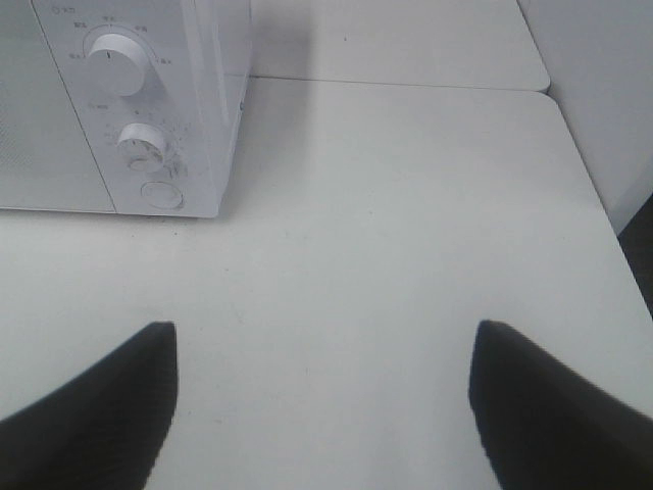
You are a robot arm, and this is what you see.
The z-distance from the camera to the round button at column 161, row 194 is 44.8 centimetres.
The approach depth from the fingertips to the round white dial at column 118, row 61 is about 24.4 centimetres.
The lateral move that lines the hand up with the round button at column 161, row 194 is 13.7 centimetres left.
The end effector points straight at the round white dial at column 118, row 61 after shifting 12.7 centimetres left and 5.3 centimetres up.
